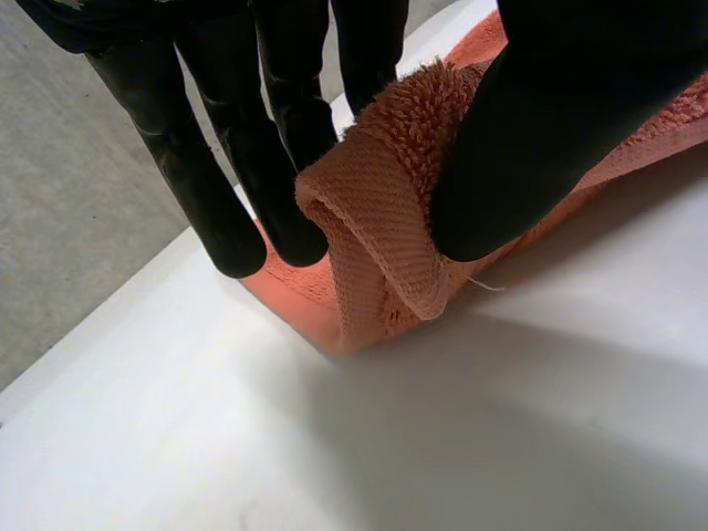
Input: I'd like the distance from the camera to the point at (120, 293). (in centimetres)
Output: 53.8 centimetres from the camera.
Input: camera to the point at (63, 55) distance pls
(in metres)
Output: I'd say 0.523 metres.
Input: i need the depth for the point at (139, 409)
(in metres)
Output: Around 0.250 metres.
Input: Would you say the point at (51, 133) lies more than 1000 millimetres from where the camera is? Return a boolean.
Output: False
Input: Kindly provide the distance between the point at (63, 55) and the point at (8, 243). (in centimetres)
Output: That's roughly 23.7 centimetres.
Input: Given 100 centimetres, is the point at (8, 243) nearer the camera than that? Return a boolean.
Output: True
